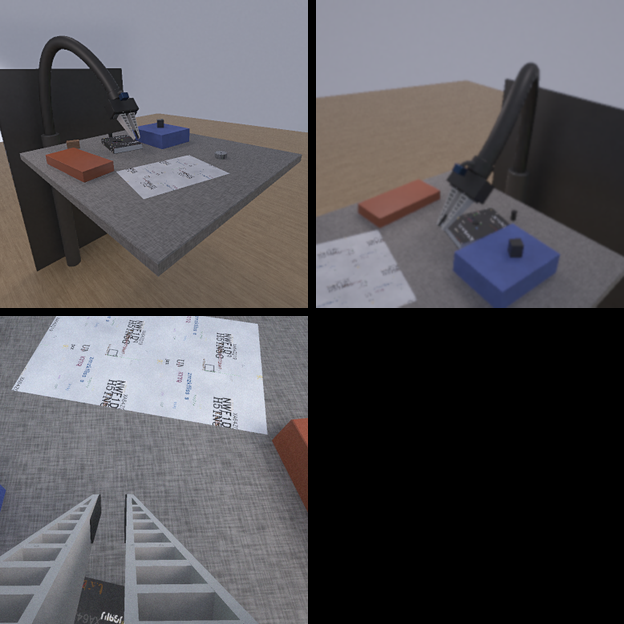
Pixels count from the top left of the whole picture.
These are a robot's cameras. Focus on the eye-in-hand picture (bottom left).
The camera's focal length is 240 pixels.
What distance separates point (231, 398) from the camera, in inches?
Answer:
11.7 inches.
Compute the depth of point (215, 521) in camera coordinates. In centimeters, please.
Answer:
22.2 centimeters.
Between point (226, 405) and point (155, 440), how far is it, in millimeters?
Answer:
99 millimeters.
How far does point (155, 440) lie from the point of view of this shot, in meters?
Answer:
0.257 meters.
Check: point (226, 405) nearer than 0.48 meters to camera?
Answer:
Yep.
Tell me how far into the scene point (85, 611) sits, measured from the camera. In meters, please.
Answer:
0.156 meters.
